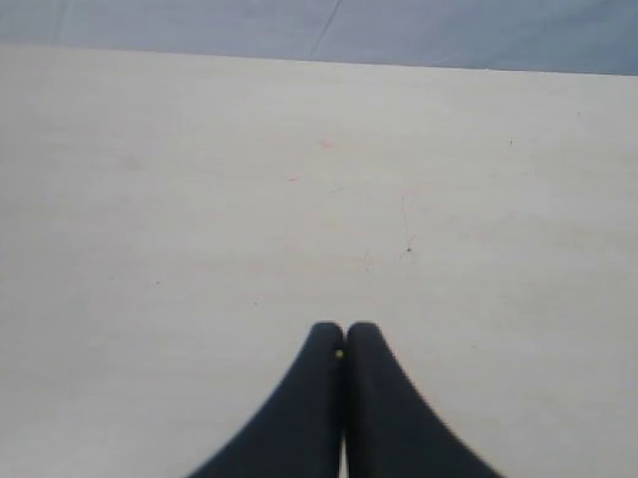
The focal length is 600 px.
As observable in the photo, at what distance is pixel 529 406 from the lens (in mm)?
316

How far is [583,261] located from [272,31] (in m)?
0.482

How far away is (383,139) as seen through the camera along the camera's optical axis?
0.539 metres

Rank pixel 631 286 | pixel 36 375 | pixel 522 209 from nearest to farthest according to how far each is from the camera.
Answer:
pixel 36 375 → pixel 631 286 → pixel 522 209

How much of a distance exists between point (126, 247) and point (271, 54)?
41.6 cm

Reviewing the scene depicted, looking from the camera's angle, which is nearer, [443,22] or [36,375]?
[36,375]

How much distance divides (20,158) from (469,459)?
504mm

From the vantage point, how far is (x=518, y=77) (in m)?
0.657

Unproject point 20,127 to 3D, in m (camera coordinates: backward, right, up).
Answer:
(-0.538, -0.261, 0.098)

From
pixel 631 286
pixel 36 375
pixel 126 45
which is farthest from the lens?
pixel 126 45

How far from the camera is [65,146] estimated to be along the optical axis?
0.514 metres

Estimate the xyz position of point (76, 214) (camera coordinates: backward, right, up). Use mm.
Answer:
(-439, -173, 18)

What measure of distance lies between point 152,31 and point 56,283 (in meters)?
0.429

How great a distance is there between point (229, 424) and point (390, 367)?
0.226 m

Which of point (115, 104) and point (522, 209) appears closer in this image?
point (522, 209)

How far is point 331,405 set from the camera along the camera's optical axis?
8.7 cm

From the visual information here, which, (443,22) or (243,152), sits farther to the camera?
(443,22)

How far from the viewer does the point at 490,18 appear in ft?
2.452

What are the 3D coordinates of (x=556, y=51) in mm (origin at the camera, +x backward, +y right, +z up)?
(-778, 313, 247)

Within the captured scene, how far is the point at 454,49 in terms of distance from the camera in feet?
2.523

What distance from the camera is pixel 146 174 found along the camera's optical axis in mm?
483

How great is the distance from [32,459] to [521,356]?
25.3 cm

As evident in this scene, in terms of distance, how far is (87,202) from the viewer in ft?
1.480
